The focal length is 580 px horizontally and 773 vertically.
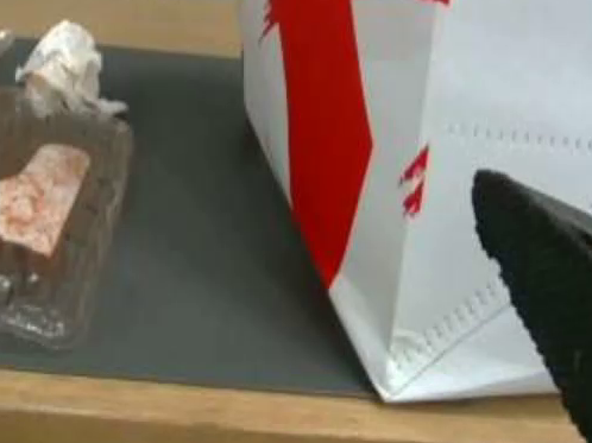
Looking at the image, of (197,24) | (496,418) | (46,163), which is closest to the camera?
(496,418)

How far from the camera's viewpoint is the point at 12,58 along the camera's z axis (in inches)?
20.31

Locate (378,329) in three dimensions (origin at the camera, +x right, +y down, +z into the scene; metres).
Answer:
(0.035, 0.036, 0.272)

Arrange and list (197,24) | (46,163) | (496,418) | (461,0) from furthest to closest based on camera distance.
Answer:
(197,24), (46,163), (496,418), (461,0)

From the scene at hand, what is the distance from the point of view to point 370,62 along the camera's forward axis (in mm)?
245

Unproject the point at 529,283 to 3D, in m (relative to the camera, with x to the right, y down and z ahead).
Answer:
(0.042, 0.008, 0.116)

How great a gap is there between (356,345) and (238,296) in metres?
0.070

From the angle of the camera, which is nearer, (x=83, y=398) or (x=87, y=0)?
(x=83, y=398)

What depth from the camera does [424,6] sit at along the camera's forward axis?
0.230 m

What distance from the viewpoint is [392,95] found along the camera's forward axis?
243 millimetres

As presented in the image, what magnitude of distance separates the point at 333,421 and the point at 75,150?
0.773ft

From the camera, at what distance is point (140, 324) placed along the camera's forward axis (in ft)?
0.938

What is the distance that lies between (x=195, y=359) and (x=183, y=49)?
397 mm

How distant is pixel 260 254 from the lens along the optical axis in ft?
1.148

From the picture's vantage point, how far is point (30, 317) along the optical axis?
26.3 cm

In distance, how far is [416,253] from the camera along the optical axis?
0.259 meters

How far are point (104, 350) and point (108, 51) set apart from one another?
373mm

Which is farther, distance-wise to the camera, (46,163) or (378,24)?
(46,163)

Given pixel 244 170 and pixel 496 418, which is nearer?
pixel 496 418

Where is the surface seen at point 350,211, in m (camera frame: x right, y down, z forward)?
(0.023, -0.004, 0.270)

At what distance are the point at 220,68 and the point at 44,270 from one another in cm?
33.9

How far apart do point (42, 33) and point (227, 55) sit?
0.208 metres

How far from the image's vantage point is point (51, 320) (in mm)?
266
